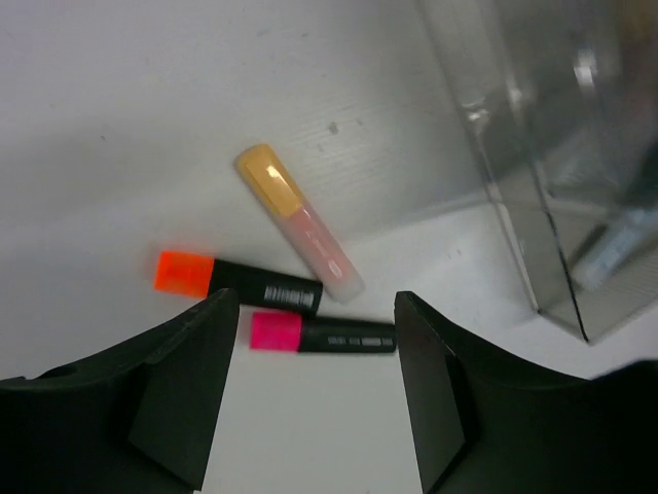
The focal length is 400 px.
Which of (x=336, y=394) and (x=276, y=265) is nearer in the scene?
(x=276, y=265)

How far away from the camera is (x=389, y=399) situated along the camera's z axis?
1.015 feet

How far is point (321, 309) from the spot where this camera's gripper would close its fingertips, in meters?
0.134

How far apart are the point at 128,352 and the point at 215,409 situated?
4.3 centimetres

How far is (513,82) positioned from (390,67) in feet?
0.283

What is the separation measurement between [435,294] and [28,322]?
270 millimetres

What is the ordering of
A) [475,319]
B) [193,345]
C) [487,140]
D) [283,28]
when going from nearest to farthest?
1. [193,345]
2. [283,28]
3. [487,140]
4. [475,319]

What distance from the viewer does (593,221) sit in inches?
12.17

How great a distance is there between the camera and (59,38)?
0.216 metres

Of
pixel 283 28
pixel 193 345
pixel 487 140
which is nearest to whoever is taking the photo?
pixel 193 345

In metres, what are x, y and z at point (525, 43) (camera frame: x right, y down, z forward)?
(0.127, -0.137, 0.261)

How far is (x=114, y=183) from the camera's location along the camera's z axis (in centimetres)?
23.8

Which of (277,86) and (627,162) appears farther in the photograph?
(627,162)

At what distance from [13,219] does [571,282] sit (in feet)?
1.274

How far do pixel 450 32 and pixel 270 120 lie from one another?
0.127 metres

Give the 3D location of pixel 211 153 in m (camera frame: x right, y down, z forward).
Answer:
(-0.074, -0.060, 0.244)

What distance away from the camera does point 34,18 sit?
8.34 inches

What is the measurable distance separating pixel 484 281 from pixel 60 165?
11.48 inches

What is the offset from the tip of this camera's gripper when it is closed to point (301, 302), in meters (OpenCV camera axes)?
(-0.014, 0.016, 0.116)

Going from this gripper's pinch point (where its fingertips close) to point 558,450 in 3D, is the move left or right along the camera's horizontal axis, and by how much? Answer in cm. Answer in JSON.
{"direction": "right", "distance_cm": 3.4}

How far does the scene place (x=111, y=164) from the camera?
235 millimetres

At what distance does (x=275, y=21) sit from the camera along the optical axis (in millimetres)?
235

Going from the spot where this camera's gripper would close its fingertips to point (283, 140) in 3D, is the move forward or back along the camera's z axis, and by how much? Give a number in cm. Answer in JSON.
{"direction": "forward", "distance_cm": 10.2}

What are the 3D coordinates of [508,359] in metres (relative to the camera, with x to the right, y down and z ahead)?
(0.036, 0.022, 0.082)

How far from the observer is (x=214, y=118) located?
24.1 centimetres

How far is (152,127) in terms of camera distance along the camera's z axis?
235 millimetres
